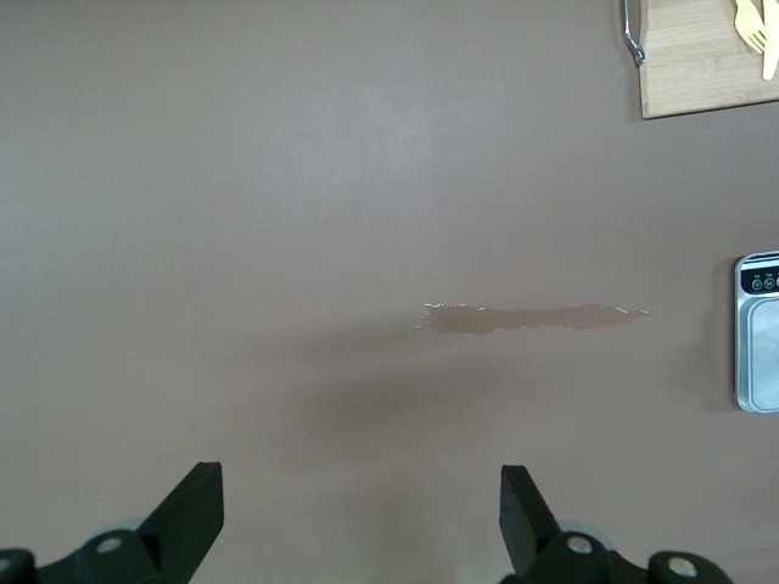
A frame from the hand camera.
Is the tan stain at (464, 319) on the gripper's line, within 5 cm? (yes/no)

no

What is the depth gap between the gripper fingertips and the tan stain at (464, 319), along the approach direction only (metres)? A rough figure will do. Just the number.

0.43

